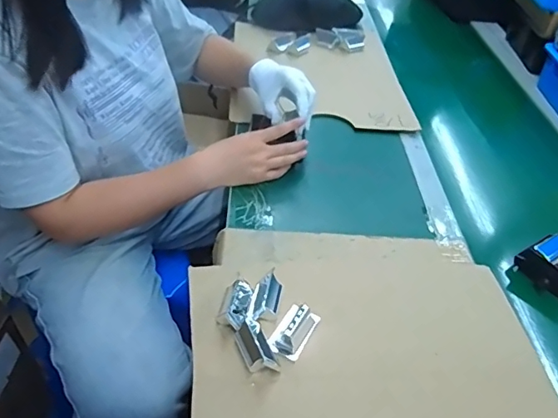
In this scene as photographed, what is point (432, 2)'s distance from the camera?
1642 millimetres

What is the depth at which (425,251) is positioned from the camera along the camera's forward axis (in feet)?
2.22

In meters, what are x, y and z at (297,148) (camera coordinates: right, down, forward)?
(0.029, -0.092, 0.779)

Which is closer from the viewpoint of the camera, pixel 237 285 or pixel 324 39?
pixel 237 285

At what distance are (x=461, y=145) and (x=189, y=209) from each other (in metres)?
0.91

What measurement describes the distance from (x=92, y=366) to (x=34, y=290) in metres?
0.19

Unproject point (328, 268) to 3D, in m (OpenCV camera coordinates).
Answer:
(0.064, 0.077, 0.628)

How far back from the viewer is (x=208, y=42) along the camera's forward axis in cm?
98.4

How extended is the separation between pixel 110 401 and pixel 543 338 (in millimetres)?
913

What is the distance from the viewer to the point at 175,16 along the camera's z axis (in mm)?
925

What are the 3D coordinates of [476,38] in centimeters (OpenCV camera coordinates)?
(58.7, -50.0, 150.4)

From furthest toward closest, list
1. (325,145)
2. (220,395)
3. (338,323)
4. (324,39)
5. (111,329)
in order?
(324,39), (325,145), (111,329), (338,323), (220,395)

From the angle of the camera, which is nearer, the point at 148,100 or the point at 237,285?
the point at 237,285

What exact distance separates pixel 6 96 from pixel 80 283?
0.931 ft

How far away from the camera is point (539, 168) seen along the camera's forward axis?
1.24 metres

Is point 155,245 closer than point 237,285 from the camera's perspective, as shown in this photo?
No

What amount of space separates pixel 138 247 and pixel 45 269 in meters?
0.15

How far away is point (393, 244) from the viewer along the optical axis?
68.1 centimetres

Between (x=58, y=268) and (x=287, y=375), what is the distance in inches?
18.34

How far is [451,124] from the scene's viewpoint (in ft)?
5.09

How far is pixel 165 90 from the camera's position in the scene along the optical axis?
85.1cm

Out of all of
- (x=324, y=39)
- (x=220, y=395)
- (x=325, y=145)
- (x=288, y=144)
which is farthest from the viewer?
(x=324, y=39)

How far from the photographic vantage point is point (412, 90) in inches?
67.08
